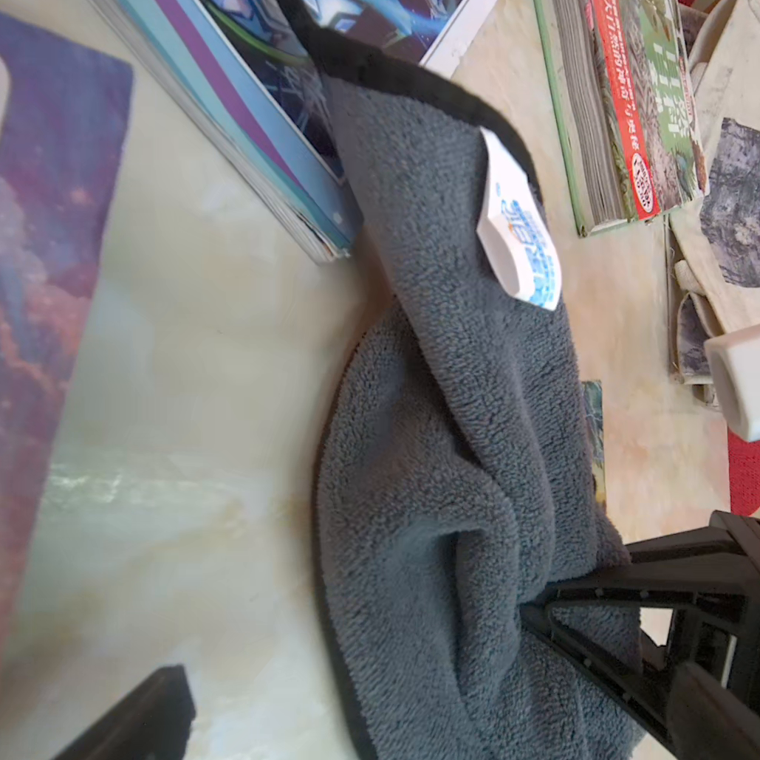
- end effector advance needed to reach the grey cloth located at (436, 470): 58 millimeters
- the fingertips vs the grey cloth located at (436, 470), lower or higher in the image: lower
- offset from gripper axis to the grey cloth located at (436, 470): 2 millimeters right, then 8 millimeters up
